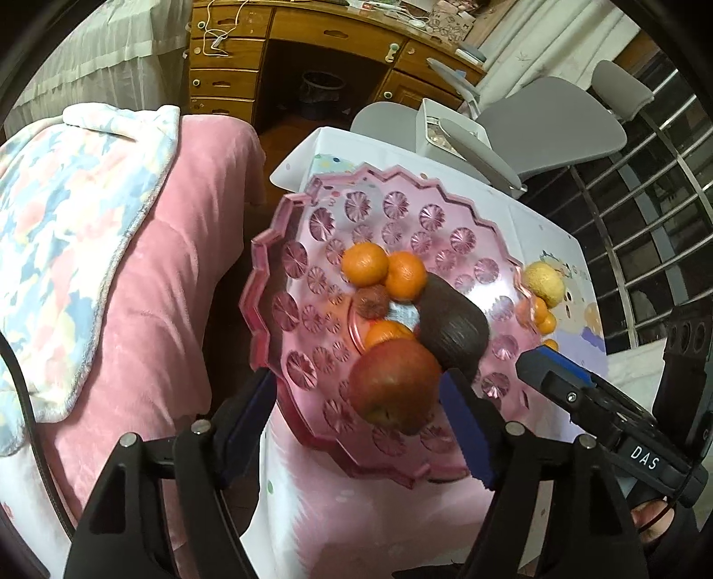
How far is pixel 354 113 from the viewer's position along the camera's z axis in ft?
4.32

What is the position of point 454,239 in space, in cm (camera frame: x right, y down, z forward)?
(10.9, -6.9, 28.2)

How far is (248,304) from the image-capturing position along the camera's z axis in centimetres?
16.1

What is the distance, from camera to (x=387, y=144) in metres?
0.37

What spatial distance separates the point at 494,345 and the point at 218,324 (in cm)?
68.8

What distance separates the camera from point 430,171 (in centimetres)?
37.7

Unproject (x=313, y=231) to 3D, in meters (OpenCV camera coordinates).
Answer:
(-0.034, -0.059, 0.222)

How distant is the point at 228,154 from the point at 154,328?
0.34 metres

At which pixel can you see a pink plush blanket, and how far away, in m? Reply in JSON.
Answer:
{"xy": [146, 276], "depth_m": 0.315}

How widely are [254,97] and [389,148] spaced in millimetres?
956

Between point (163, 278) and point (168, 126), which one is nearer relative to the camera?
point (163, 278)

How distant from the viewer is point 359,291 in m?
0.24

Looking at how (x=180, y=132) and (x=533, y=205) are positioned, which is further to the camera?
(x=533, y=205)

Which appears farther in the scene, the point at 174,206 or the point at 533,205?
the point at 533,205

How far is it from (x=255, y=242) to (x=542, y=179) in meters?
1.07

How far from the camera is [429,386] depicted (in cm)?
17.3

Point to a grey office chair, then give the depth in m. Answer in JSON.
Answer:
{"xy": [548, 120], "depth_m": 0.492}

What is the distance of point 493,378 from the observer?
239 millimetres

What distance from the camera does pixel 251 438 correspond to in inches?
3.25
